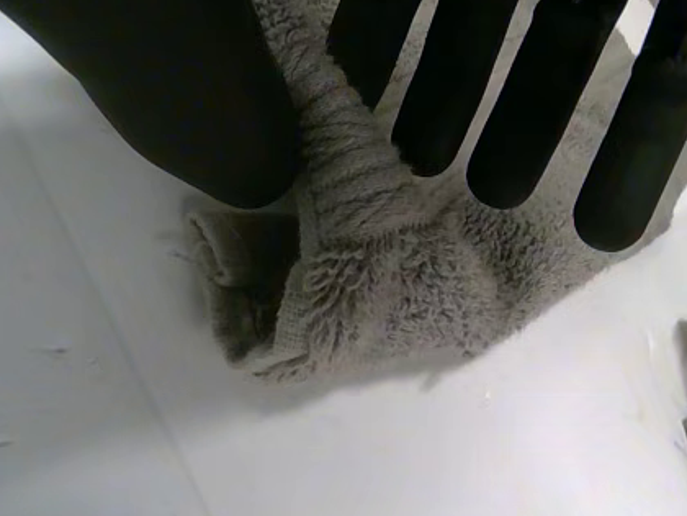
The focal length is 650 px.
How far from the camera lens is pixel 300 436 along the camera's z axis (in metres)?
0.12

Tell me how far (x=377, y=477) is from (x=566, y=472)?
6.4 centimetres

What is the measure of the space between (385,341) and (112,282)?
5.6 centimetres

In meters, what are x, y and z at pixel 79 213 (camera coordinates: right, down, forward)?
(-0.046, -0.008, 0.116)

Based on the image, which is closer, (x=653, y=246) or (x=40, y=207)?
(x=40, y=207)

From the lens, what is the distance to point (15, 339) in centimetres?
10.2

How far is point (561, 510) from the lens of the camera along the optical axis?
0.517 ft

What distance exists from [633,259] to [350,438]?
169 millimetres

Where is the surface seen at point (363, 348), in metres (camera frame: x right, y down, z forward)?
(0.004, 0.018, 0.134)

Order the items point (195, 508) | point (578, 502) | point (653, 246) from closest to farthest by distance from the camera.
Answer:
point (195, 508) → point (578, 502) → point (653, 246)

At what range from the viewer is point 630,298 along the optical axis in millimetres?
230

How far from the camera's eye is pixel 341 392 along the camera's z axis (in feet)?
0.44

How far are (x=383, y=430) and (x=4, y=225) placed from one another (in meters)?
0.08

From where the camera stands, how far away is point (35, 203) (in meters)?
0.11

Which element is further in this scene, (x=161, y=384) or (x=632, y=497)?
(x=632, y=497)

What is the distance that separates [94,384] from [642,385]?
17.3 centimetres

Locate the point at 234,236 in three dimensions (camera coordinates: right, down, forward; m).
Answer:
(-0.020, -0.004, 0.125)

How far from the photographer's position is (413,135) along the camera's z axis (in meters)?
0.14

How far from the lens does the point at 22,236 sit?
0.11 m

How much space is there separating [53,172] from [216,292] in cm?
3.5

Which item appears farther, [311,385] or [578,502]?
[578,502]

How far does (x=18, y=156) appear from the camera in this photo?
0.375ft

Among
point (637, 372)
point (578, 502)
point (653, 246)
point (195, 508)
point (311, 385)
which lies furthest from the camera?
point (653, 246)
